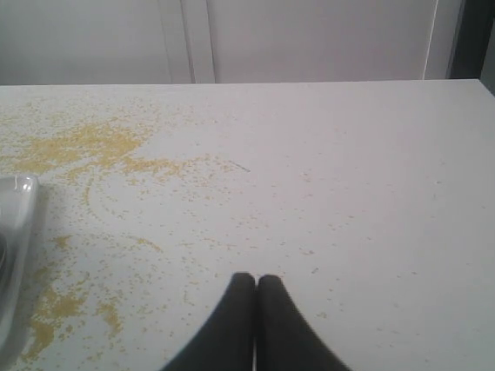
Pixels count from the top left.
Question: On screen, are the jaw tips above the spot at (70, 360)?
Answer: Yes

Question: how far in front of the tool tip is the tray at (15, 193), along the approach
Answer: ~34.3 cm

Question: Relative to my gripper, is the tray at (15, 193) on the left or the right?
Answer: Left

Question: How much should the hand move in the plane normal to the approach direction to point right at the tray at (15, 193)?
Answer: Left by 25.9 cm, down by 9.6 cm

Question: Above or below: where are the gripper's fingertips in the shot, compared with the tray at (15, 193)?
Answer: Below

